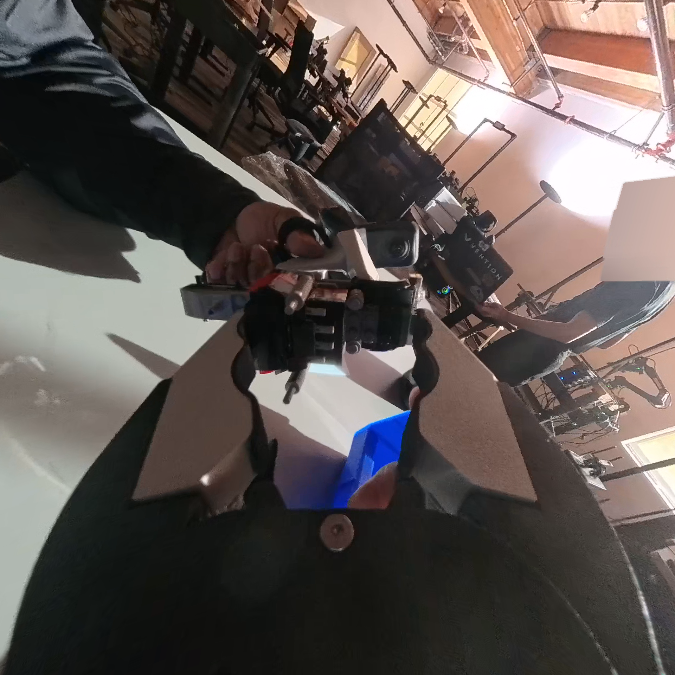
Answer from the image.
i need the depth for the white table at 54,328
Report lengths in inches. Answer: 8.1
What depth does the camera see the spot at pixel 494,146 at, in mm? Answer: 4161
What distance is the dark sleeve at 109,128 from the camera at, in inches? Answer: 10.0
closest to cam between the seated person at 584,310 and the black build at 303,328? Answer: black build
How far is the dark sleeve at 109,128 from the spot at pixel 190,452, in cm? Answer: 33.1
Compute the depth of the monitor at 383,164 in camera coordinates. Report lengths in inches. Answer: 53.5
